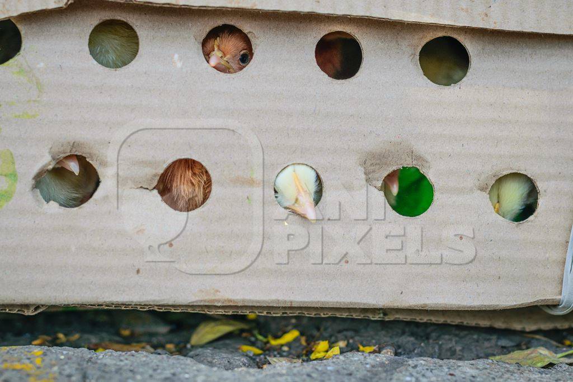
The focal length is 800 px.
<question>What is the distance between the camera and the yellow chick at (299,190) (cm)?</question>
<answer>37.7</answer>
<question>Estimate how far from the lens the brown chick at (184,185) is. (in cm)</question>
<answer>42.7</answer>
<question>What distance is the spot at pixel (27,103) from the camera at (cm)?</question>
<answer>37.1</answer>
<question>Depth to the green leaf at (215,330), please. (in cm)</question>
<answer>42.1</answer>
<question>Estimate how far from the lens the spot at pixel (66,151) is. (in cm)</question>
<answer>37.3</answer>
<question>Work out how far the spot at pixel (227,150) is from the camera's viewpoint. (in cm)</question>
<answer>37.4</answer>
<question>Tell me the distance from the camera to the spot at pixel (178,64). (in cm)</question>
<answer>37.2</answer>
